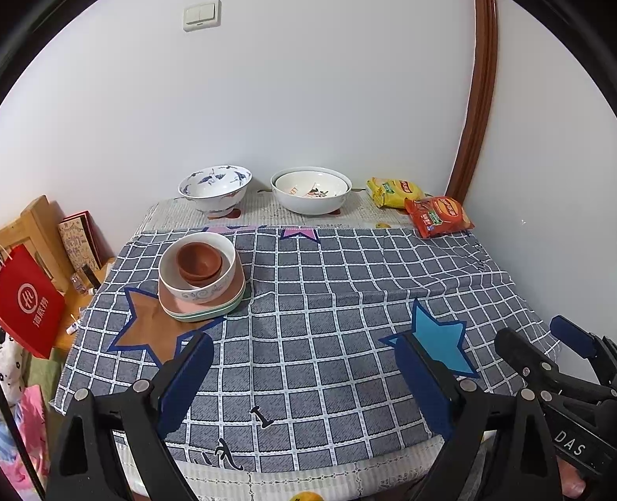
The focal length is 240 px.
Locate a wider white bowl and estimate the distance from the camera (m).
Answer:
(312,190), 0.638 m

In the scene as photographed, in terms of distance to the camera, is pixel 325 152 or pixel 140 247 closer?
pixel 140 247

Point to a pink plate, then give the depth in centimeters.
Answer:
(183,306), 31.0 centimeters

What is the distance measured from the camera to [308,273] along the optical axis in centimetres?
42.0

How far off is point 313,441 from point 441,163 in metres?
0.83

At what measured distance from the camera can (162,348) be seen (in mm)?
281

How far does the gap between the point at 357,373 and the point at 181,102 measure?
2.261ft

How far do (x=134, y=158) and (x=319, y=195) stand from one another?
54.0 centimetres

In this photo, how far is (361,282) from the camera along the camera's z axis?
411mm

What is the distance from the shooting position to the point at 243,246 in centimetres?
45.3

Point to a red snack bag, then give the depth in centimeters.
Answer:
(440, 215), 52.7 centimeters

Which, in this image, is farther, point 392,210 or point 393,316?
point 392,210

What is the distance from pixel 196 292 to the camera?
0.29 m

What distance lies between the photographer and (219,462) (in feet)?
0.58

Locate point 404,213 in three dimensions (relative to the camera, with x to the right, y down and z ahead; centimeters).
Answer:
(26.2, -10.5, 61.9)

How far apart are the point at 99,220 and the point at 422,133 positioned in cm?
107.9

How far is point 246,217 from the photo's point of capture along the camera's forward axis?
1.801 ft

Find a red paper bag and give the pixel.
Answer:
(28, 306)

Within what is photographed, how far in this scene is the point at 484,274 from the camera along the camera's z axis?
1.381 feet

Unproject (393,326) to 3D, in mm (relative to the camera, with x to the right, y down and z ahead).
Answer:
(131, 115, 343)

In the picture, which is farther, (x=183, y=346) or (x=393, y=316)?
(x=393, y=316)

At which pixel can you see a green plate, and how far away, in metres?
(214, 313), 0.316 metres

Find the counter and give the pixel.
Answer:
(347, 483)
